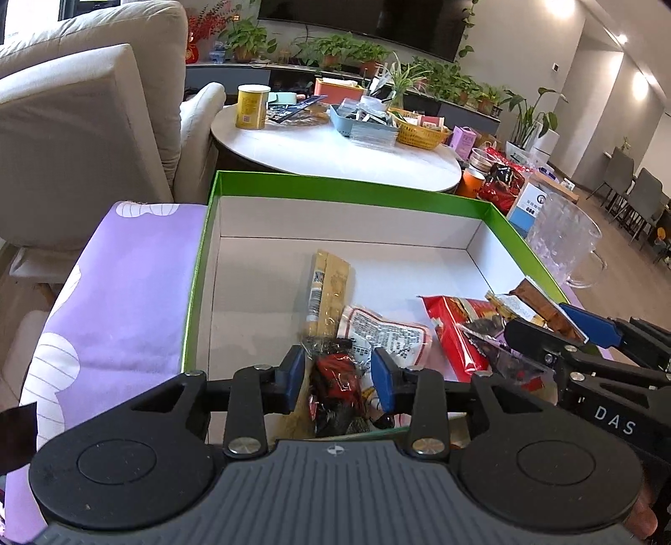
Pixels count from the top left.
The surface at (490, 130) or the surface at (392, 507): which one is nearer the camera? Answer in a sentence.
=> Weighing the surface at (490, 130) against the surface at (392, 507) for camera distance, the nearer is the surface at (392, 507).
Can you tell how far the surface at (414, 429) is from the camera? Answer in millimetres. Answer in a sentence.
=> The surface at (414, 429) is at a depth of 67 mm.
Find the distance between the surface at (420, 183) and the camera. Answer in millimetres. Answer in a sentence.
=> Seen from the camera, the surface at (420, 183) lies at a depth of 695 mm.
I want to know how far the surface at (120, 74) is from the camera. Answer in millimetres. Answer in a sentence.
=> From the viewpoint of this photo, the surface at (120, 74) is 237 mm away.
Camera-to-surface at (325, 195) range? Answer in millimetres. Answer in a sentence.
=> As far as I can tell, the surface at (325, 195) is 261 mm from the camera.
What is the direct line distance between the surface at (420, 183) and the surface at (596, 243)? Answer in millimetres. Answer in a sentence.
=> The surface at (596, 243) lies at a distance from the surface at (420, 183) of about 470 mm.
